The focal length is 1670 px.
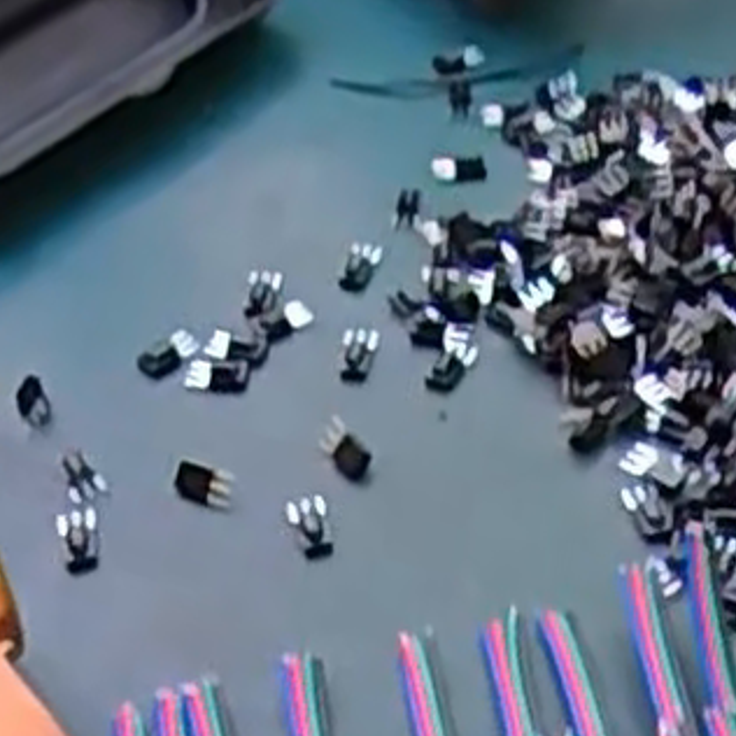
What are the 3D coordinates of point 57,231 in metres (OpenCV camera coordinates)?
(-0.067, -0.030, 0.367)

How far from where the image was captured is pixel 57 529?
0.309 meters

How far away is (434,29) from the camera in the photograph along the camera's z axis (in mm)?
420

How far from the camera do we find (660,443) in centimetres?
30.8

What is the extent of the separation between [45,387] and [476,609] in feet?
0.342

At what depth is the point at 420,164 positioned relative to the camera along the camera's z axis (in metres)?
0.379

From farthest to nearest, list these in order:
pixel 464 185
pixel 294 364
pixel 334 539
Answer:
1. pixel 464 185
2. pixel 294 364
3. pixel 334 539

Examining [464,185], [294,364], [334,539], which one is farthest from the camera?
[464,185]

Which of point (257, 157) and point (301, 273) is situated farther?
point (257, 157)

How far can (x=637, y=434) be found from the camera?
310mm

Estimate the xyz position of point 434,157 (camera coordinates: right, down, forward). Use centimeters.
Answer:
(1.5, -4.8, 38.1)

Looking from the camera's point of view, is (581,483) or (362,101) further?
(362,101)

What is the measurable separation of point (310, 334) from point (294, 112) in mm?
84

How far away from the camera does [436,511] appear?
30.5 cm

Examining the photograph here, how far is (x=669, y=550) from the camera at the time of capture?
288 mm

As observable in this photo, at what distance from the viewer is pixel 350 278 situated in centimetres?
35.1

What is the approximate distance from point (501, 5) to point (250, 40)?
63mm

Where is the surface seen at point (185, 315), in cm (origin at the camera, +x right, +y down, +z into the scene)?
(-3.7, -1.1, 34.7)

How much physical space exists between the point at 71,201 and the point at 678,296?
0.452ft

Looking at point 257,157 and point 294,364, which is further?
point 257,157

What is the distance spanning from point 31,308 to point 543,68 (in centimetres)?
13.3

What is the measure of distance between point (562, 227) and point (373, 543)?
0.291 feet

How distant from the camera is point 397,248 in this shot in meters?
0.357
